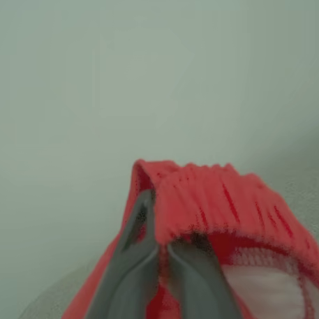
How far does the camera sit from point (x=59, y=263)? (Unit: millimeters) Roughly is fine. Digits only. 540
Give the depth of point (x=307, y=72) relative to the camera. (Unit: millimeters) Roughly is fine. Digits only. 516
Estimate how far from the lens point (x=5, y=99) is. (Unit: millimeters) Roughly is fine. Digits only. 388
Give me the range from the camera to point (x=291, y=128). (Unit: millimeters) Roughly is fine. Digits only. 552
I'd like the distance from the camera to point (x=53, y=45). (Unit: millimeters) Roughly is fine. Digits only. 378
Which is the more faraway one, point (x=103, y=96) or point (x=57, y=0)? point (x=103, y=96)
